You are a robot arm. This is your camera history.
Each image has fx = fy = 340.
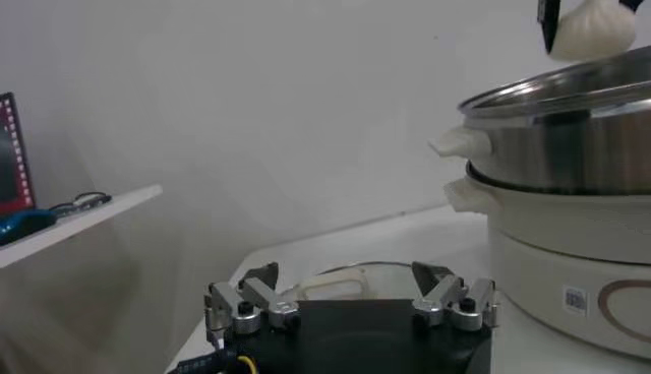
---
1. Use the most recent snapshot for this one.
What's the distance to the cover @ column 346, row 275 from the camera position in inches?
15.6 inches.
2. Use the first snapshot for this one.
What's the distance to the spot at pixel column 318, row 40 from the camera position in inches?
25.2 inches.
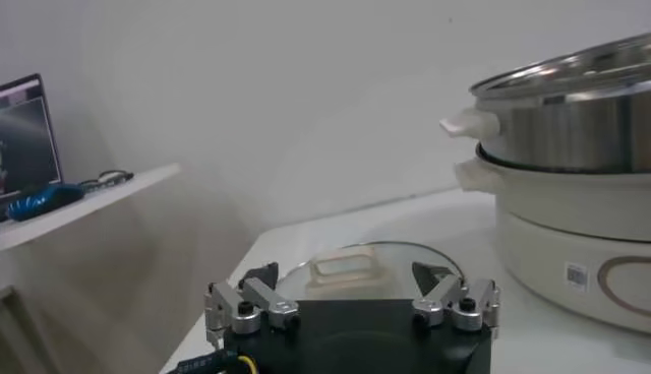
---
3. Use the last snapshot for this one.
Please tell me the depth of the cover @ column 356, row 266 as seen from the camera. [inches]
16.9 inches.
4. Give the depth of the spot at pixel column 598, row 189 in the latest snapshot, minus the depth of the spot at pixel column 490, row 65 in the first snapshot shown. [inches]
-14.5 inches.
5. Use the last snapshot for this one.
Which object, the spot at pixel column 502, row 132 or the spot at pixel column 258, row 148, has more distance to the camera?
The spot at pixel column 258, row 148.
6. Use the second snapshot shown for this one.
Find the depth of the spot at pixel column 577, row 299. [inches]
11.6 inches.
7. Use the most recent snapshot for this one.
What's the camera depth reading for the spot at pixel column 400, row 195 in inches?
28.6 inches.
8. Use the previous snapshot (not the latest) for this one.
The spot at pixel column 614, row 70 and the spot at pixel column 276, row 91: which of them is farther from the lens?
The spot at pixel column 276, row 91.
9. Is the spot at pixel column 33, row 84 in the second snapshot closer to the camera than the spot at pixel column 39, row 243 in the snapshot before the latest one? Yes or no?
No.
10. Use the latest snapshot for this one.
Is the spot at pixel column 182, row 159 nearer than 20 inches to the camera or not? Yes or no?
No.
